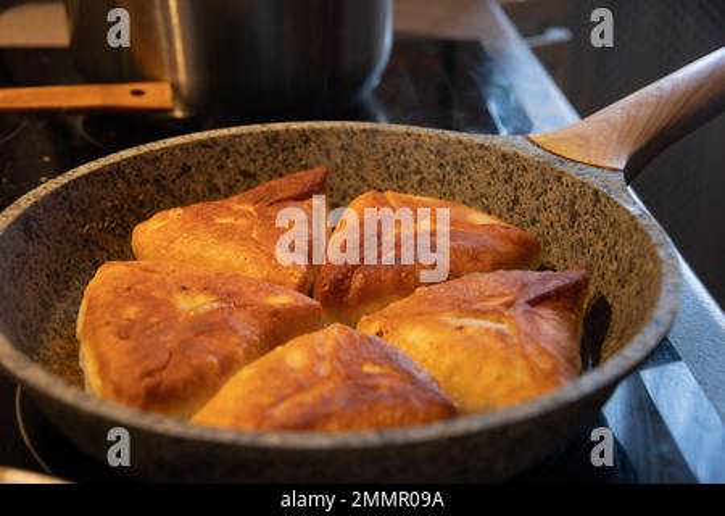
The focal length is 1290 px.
camera range to the golden brown fried pastry at <327, 389>: 49.4 centimetres
est. distance the spot at <390, 268> to the golden brown fried pastry at <327, 389>: 12.5 centimetres
the spot at <566, 397> depth (from camera): 45.8 centimetres
the spot at <194, 352> depth from viewpoint: 52.8 centimetres
direct distance the spot at <687, 323>–the spot at <194, 352>: 26.5 centimetres
